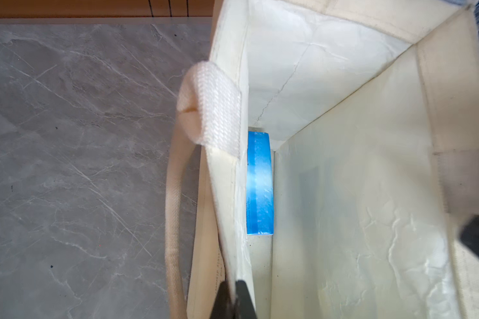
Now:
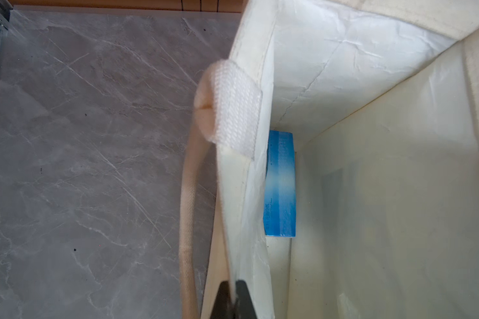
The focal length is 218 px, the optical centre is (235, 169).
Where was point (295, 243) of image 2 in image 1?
[276, 240]
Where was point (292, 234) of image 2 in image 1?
[271, 232]
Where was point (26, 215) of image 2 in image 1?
out of view
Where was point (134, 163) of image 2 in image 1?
[109, 173]
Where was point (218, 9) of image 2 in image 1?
[188, 14]
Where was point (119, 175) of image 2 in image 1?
[94, 187]
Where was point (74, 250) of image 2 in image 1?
[51, 266]
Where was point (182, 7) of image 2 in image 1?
[151, 14]
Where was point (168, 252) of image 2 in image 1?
[149, 261]
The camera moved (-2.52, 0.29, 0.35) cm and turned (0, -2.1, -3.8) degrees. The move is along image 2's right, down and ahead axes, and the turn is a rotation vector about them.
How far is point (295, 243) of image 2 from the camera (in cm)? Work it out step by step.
In image 1: (276, 240)
Lens distortion: small, but non-square pixels can throw off triangulation
Estimated depth ≈ 33.8 cm
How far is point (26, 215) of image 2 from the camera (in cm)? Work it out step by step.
In image 1: out of view, so can't triangulate
Estimated depth ≈ 32.2 cm
